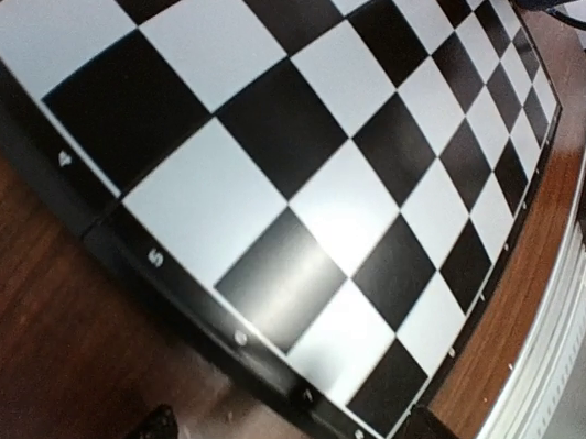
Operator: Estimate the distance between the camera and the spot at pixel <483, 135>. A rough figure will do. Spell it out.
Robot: sixteen centimetres
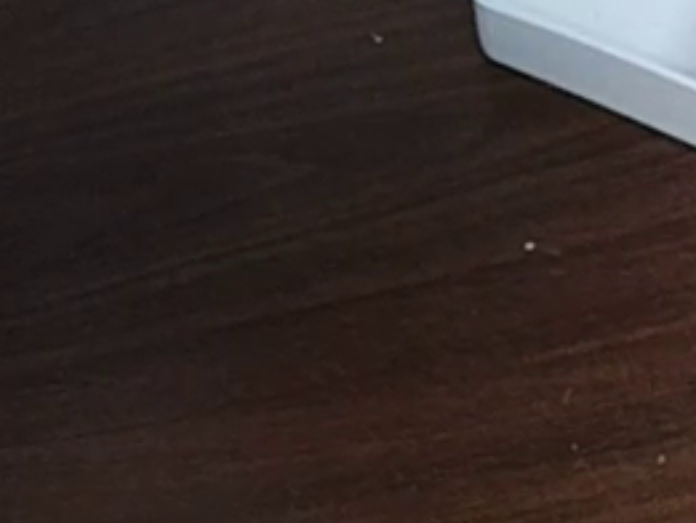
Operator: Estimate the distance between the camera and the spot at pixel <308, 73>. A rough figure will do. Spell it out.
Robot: thirty-seven centimetres
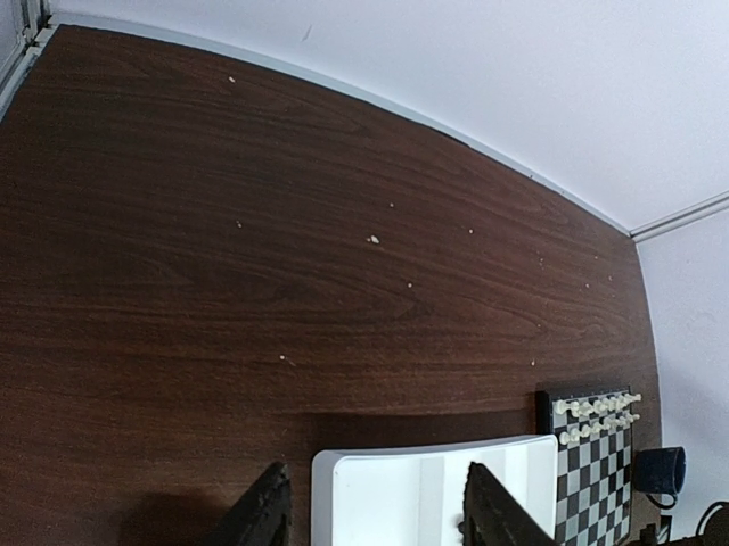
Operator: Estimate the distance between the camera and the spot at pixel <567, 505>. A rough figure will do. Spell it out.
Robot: thirty-nine centimetres
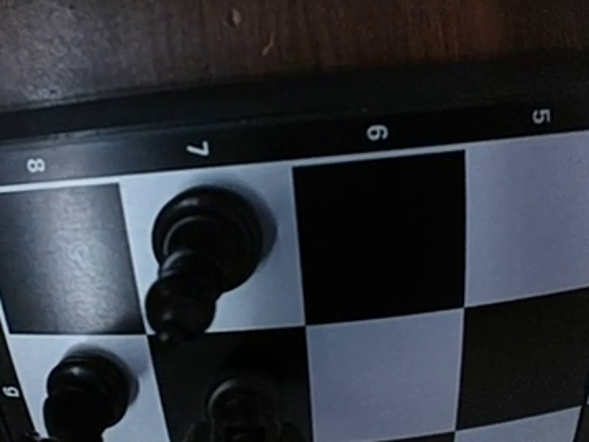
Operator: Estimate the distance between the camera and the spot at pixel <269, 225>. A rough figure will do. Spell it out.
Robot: ten centimetres
